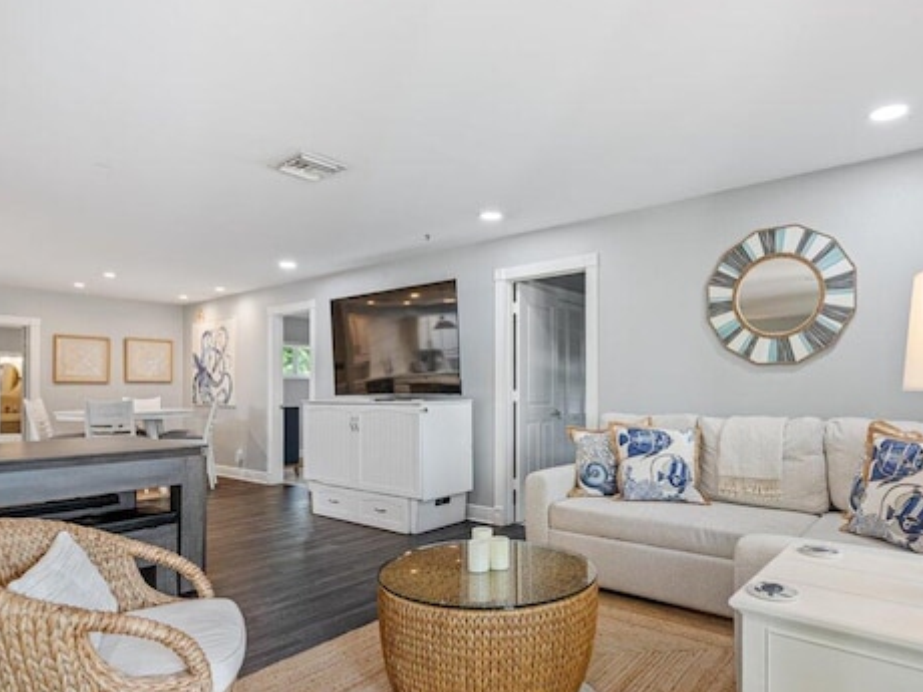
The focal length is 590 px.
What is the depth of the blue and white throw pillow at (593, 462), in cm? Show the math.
Edges: (592, 429), (596, 496)
True size ≈ 38.7 cm
Apparent size = √((596 - 592)² + (496 - 429)²) = 67 px
Distance = focal length · true size / apparent size = 590 · 38.7 / 67 = 340.8 cm
